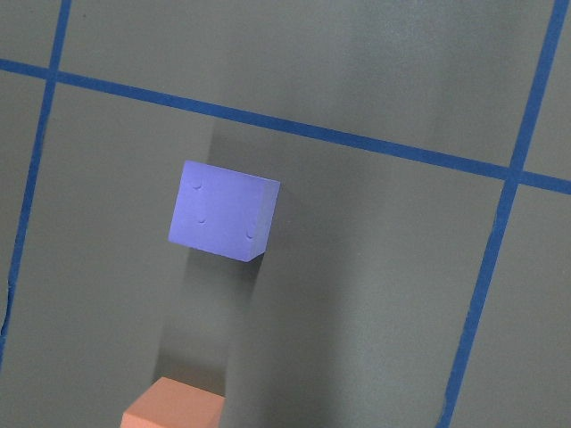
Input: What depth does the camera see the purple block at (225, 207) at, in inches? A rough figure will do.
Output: 11 inches.
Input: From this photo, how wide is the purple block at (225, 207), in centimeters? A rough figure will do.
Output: 7 centimeters.
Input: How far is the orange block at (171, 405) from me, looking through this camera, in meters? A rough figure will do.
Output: 0.33 meters.
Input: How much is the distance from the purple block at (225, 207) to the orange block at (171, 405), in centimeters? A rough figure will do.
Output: 17 centimeters.
